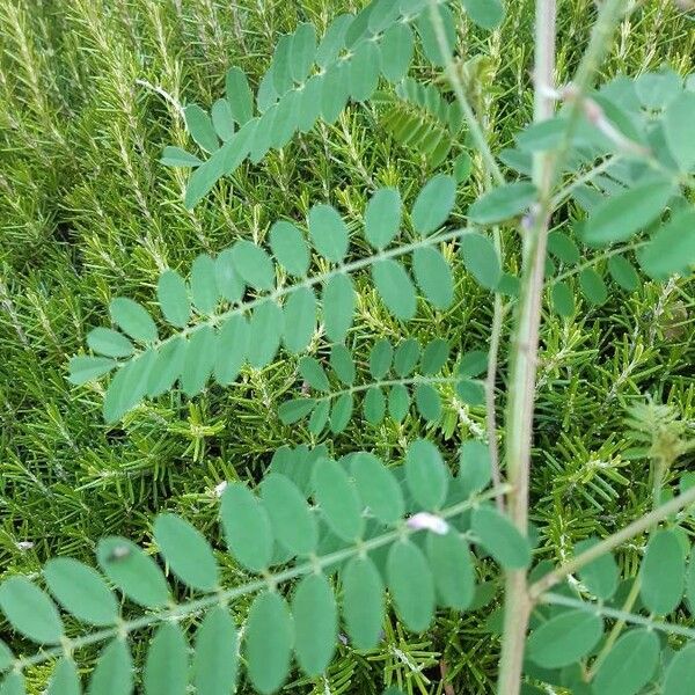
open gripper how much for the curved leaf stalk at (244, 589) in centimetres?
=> 0.2 centimeters
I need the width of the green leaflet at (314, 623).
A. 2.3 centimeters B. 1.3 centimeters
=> B
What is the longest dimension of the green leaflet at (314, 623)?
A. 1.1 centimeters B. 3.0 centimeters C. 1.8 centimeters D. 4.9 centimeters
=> B
